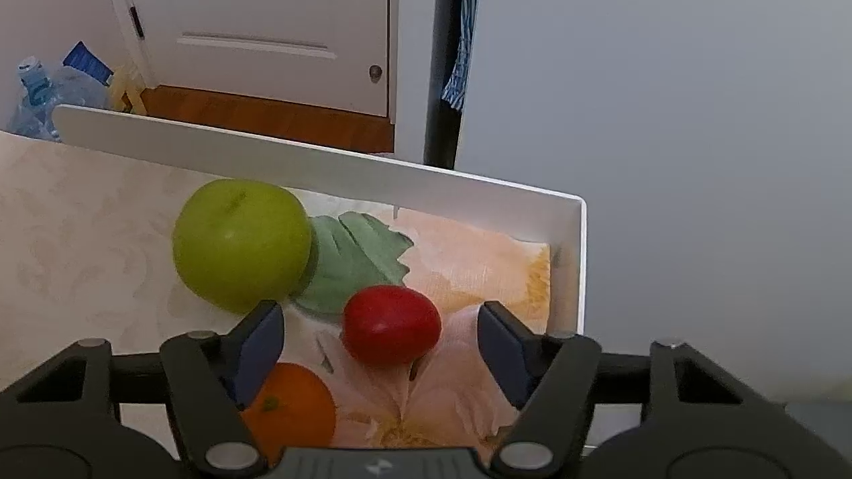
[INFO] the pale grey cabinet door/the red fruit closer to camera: red fruit
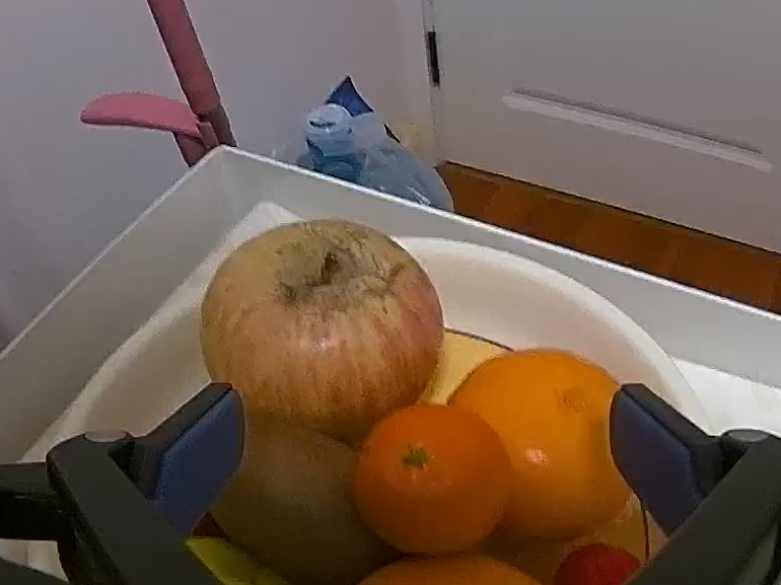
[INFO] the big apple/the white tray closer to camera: big apple
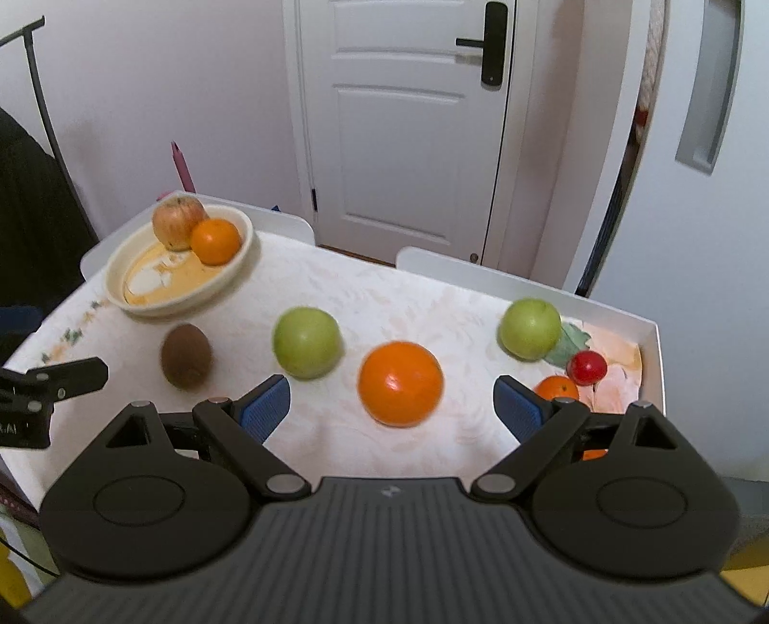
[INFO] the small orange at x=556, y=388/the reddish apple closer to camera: small orange
